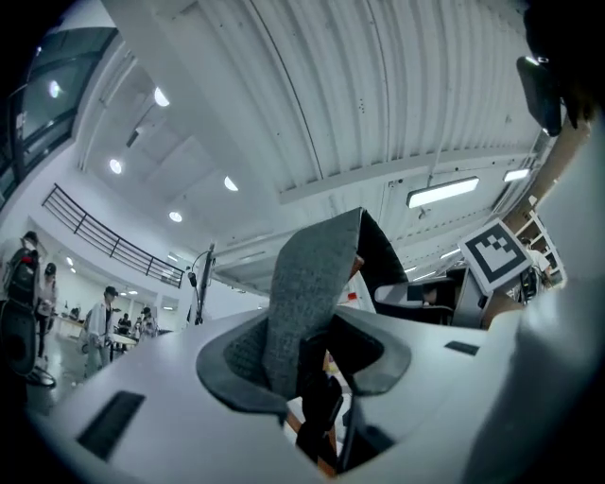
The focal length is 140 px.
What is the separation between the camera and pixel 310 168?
4.240 feet

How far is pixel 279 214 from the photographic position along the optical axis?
1464mm

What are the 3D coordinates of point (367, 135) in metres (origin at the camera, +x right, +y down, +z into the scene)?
(0.588, -0.932, 1.039)

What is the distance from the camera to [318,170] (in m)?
1.309

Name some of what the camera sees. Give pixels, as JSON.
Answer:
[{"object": "grey padded strap", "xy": [307, 294]}]

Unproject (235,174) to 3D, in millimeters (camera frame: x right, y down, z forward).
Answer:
(-505, -509, 992)

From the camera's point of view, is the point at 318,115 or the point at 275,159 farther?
the point at 275,159

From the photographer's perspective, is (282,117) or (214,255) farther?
(282,117)

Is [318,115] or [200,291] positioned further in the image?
[318,115]

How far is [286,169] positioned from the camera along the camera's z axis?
1268 millimetres

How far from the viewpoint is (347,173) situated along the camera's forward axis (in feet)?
4.364

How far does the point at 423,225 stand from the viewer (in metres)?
2.361

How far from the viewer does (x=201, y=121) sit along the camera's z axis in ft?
2.001

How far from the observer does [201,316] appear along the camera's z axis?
0.412 metres

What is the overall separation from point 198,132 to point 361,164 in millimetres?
1413

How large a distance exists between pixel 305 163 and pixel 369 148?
24.68 inches

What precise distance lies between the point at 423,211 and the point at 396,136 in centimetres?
98.4

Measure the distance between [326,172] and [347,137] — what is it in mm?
390
